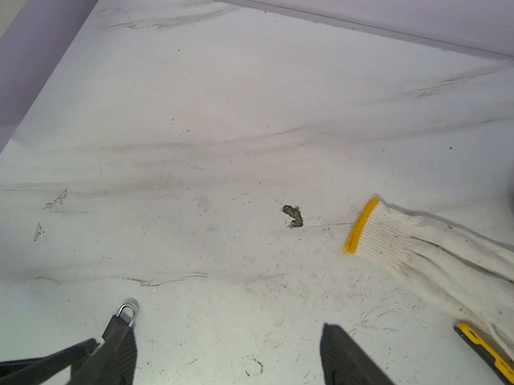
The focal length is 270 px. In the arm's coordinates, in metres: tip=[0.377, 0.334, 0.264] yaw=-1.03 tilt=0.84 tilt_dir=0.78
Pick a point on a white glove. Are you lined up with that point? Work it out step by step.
White glove: at (447, 269)
Spot straight below the gripper: (274, 304)
Offset right in the image ~ 0.176 m
Offset up in the image ~ 0.033 m
Image right, in the arm's axes = (cos(yaw), sin(yaw)) = (cos(-1.03), sin(-1.03)) = (0.515, -0.857)
Image up, in the arm's axes = (-sin(yaw), cos(yaw)) = (0.857, 0.515)
Move = offset right * image right + offset up * image up = 0.176 * (0.515, -0.857) + 0.033 * (0.857, 0.515) = (0.119, -0.134) m
Target = tip + move = (0.377, 0.334) + (0.119, -0.134) = (0.496, 0.200) m
Distance to move = sqrt(0.119**2 + (-0.134)**2) = 0.179 m
Lined up (within 0.02 m)? 0.179 >= 0.02, so no
